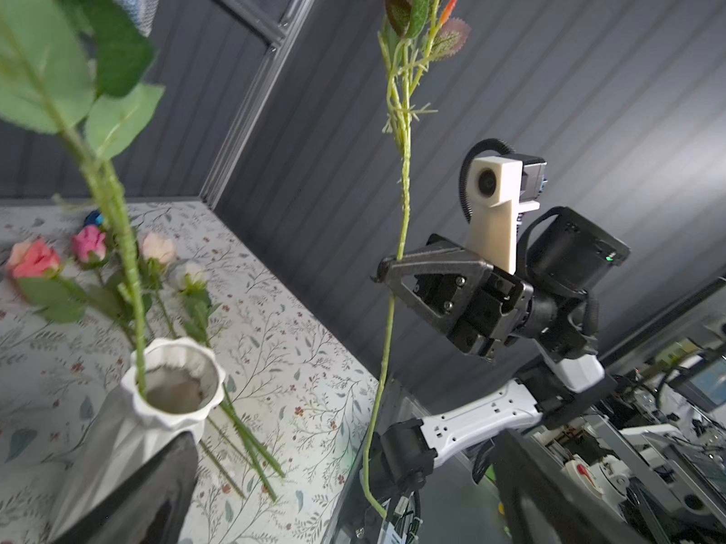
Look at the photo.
Question: Tell me the distance between the camera and the surface at x=191, y=297.
(a) 58.3 centimetres (b) 127.2 centimetres (c) 277.6 centimetres
Answer: a

Question: So how far away from us is the surface at x=562, y=333 in this picture?
(a) 56.0 centimetres (b) 32.5 centimetres
Answer: b

Question: how far away is the surface at x=354, y=490 from the camera in this shot
(a) 52.3 centimetres (b) 102.5 centimetres
Answer: a

Question: How do the surface at x=287, y=416 and the surface at x=647, y=247 compare, which is closer to the camera?
(a) the surface at x=287, y=416 (b) the surface at x=647, y=247
Answer: a

Question: Camera distance of the surface at x=415, y=440?
(a) 200.9 centimetres (b) 100.1 centimetres (c) 49.9 centimetres (d) 24.8 centimetres
Answer: c

Question: At what distance from the camera does the surface at x=534, y=394 appear?
(a) 52.4 centimetres (b) 25.6 centimetres
Answer: a

Question: How much is the distance from the surface at x=191, y=297 to the surface at x=415, y=440?
(a) 81.6 centimetres (b) 47.9 centimetres
Answer: b

